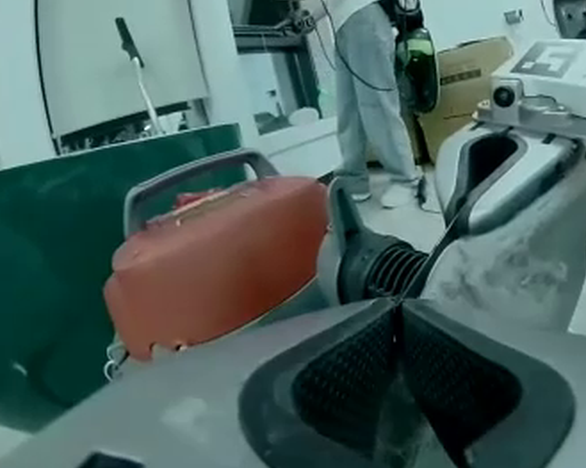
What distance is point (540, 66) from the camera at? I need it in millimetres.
119 millimetres
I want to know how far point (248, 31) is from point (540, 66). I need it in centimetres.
187.6 centimetres
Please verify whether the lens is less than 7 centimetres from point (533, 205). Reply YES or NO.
NO
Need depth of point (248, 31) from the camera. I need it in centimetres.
150.0 centimetres
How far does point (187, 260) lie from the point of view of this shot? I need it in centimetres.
16.3 centimetres
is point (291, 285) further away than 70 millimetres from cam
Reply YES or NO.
YES
